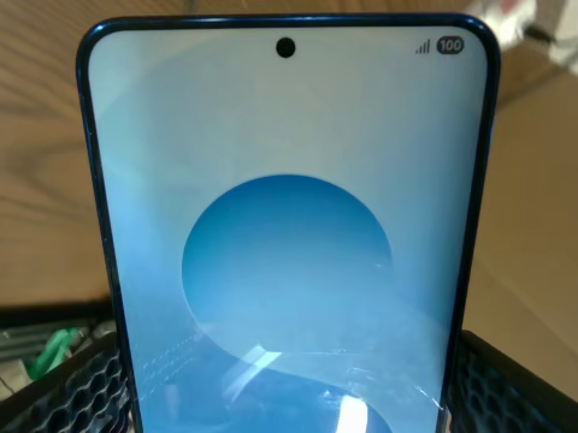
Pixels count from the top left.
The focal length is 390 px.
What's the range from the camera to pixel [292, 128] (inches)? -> 3.0 inches
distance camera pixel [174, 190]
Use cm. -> 7.9 centimeters
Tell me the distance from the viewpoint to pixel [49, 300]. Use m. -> 0.375 meters
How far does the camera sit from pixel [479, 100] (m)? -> 0.073 meters
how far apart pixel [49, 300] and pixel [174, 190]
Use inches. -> 14.7 inches
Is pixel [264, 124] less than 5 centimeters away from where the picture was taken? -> no
